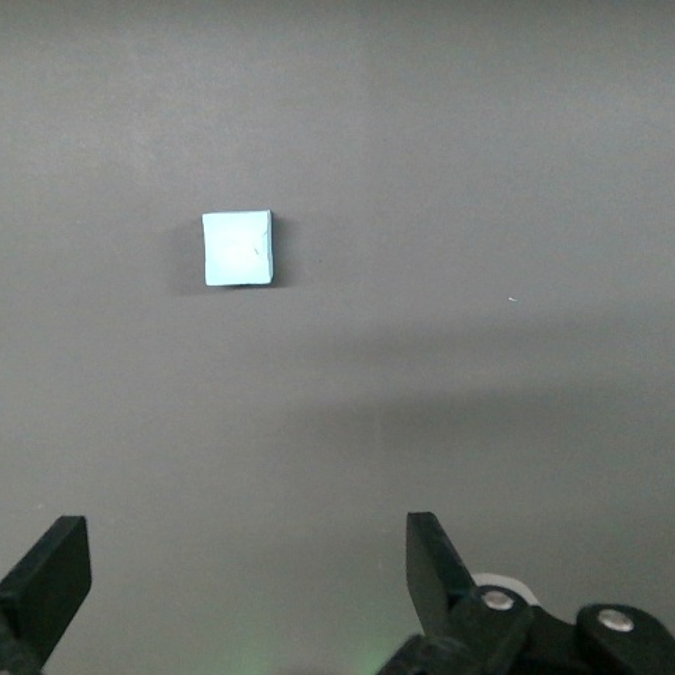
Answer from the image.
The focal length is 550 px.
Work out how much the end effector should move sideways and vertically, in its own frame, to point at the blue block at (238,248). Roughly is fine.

3 centimeters to the left; 12 centimeters up

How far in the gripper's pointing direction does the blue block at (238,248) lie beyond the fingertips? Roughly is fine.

approx. 33 centimeters

